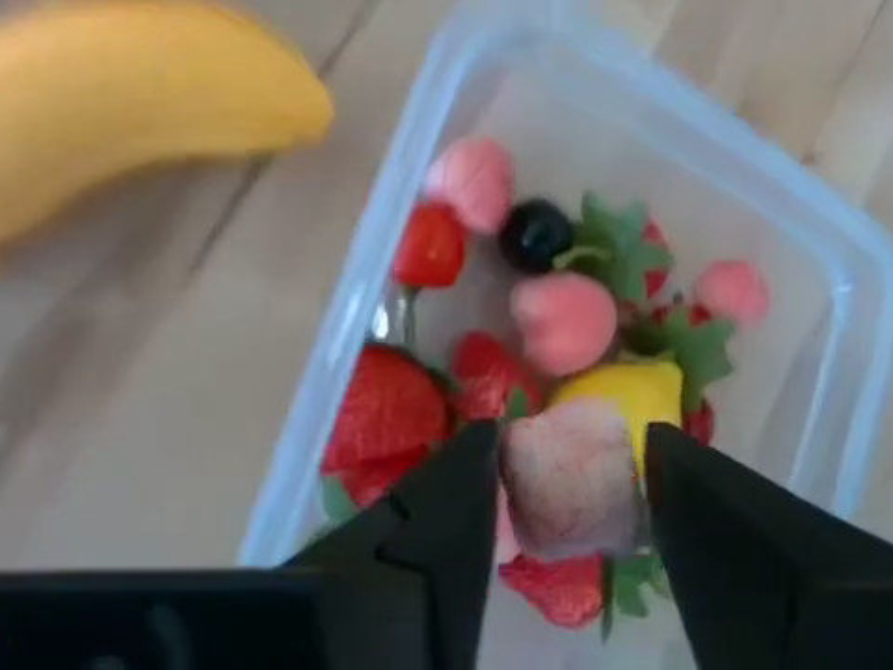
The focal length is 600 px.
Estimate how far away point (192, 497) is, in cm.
16.6
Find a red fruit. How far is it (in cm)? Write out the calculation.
Position in the image: (560, 585)
Edges: (519, 591), (601, 591)
Size in pixels = 601 - 519 = 82 px
True size ≈ 2.7 cm
Depth = focal length * true size / size in pixels = 600 * 2.7 / 82 = 19.8 cm
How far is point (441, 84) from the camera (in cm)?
19.0
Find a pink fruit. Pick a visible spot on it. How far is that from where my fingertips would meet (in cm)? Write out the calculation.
Where the fingertips would meet: at (574, 447), depth ≈ 11.0 cm
Pink fruit: at (560, 304), depth ≈ 18.4 cm
Forward = object depth - fingertip depth = 18.4 - 11.0 = 7.4 cm
Right of the fingertips ≈ 0.3 cm
Down from the fingertips ≈ -3.0 cm
Straight-line distance = sqrt(forward^2 + right^2 + down^2) = sqrt(7.4^2 + 0.3^2 + (-3.0)^2) = 8.0 cm
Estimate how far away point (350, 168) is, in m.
0.18
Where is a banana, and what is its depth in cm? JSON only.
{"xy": [93, 90], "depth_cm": 12.7}
